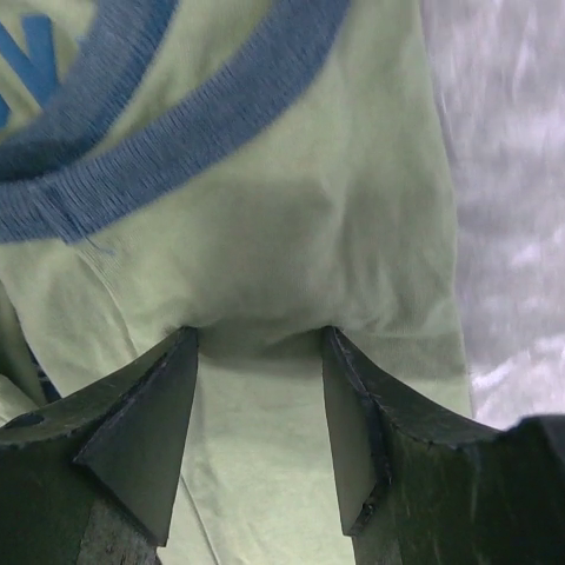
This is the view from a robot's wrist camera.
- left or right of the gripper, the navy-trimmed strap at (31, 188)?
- Left.
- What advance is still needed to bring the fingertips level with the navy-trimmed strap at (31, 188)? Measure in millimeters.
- 15 millimetres.
